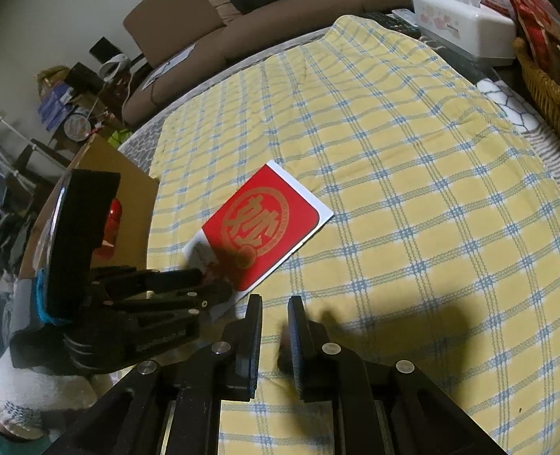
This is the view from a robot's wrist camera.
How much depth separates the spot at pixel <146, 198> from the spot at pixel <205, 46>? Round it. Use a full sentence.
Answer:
Compared with the spot at pixel <146, 198>, the spot at pixel <205, 46> is farther from the lens by 0.51 meters.
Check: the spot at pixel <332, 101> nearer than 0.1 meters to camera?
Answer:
no
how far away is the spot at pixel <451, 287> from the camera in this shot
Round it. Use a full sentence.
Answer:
Measured from the camera, the spot at pixel <451, 287> is 0.13 meters away.
